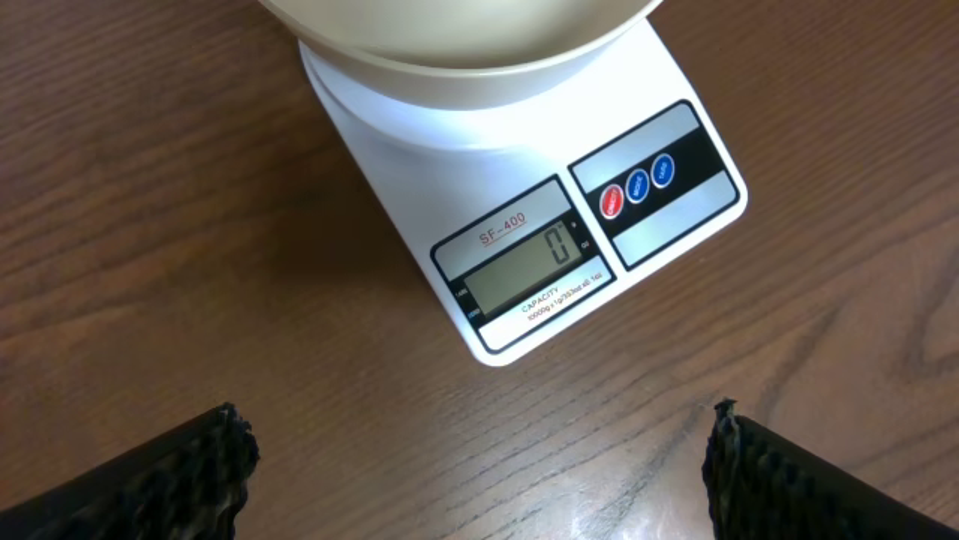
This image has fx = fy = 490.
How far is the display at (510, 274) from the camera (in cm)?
21.9
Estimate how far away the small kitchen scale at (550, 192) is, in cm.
22.7
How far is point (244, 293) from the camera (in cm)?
22.6
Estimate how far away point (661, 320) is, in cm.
23.5
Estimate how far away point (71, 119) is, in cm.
23.1
